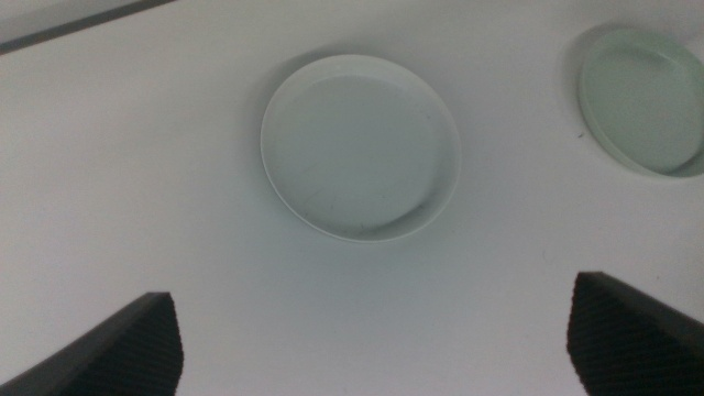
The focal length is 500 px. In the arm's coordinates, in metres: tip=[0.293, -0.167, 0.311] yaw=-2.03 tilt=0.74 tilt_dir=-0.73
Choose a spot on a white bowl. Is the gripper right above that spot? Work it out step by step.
White bowl: pixel (360, 145)
Spot straight below the gripper: (277, 357)
Gap right in the image ≈ 0.076 m
Gap up in the image ≈ 0.192 m
Image right, in the arm's axes = (cos(yaw), sin(yaw)) = (cos(-2.03), sin(-2.03)) = (-0.443, -0.896)
Image up, in the arm's axes = (-sin(yaw), cos(yaw)) = (0.896, -0.443)
Move = gap right × image right + gap up × image up = 0.076 × (-0.443, -0.896) + 0.192 × (0.896, -0.443) = (0.138, -0.153) m
Target = tip + move = (0.293, -0.167) + (0.138, -0.153) = (0.431, -0.320) m
Distance to move = √(0.138² + (-0.153)²) = 0.206 m
Lined up (within 0.02 m)? 0.206 ≥ 0.02, so no
